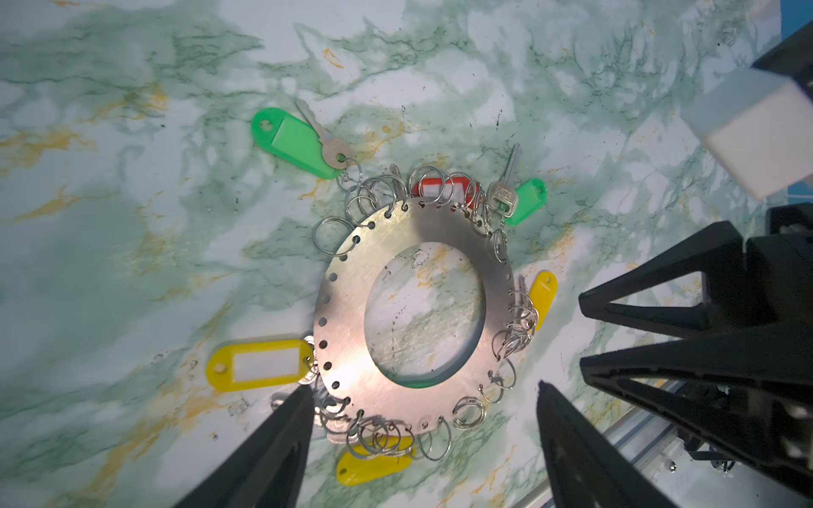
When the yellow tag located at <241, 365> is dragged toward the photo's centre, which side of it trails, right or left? Left
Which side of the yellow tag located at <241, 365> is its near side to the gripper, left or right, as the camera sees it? Right
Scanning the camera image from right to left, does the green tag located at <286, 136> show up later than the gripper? Yes
